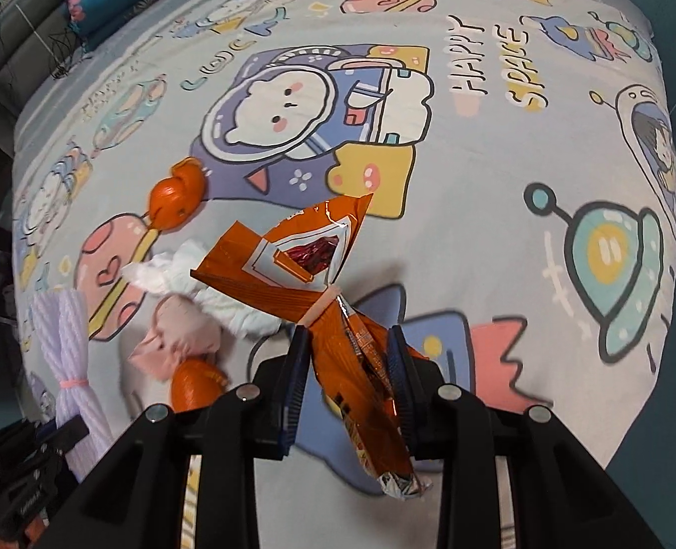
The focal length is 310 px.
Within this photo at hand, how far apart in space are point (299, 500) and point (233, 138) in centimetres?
33.9

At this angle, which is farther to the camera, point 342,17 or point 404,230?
point 342,17

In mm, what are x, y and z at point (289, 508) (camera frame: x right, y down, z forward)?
(-37, 172, 174)

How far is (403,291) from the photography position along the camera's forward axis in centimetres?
21.1

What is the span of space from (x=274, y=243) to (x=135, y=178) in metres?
0.305

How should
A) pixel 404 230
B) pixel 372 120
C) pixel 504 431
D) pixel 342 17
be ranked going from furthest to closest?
1. pixel 342 17
2. pixel 372 120
3. pixel 404 230
4. pixel 504 431

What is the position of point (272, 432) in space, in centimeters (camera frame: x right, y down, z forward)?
(-1.7, 4.1, 7.0)

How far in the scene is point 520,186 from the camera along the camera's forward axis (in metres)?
0.213

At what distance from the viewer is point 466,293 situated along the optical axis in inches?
7.90

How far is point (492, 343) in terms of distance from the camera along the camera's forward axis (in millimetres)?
187

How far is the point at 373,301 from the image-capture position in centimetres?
21.4

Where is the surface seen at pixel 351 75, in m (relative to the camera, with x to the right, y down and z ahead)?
(0.013, -0.220, 0.289)

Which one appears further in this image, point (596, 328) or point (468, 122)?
point (468, 122)

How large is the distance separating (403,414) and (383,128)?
249 millimetres

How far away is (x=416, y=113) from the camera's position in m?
0.255

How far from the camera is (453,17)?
298mm

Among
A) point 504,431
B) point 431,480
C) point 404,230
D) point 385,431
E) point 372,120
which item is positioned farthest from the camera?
point 372,120

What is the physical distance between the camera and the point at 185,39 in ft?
1.420

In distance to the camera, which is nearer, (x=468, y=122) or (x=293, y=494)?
(x=293, y=494)

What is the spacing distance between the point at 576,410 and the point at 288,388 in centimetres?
21.0

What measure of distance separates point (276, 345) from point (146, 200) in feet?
0.771

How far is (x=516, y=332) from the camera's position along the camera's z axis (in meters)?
0.185

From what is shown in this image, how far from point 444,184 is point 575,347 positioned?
0.165 metres
